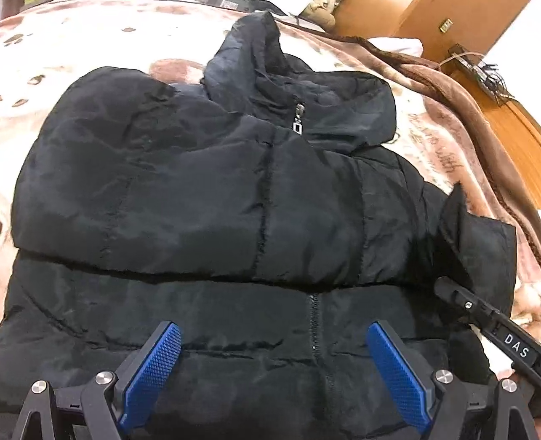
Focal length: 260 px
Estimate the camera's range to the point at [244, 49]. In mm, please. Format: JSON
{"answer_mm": 288}
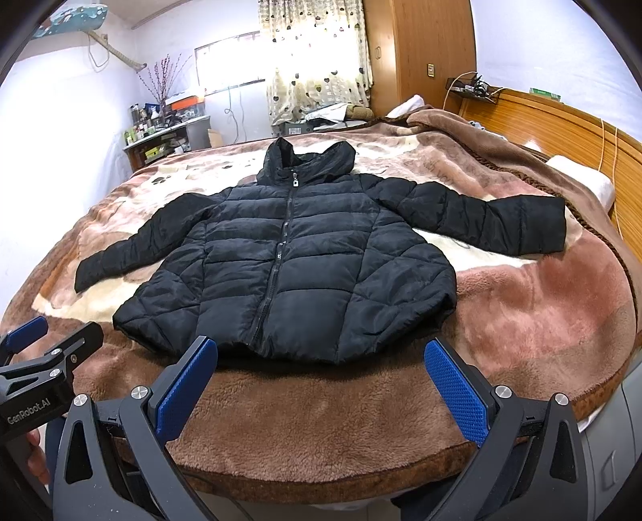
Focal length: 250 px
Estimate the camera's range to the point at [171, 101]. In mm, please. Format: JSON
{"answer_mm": 1507}
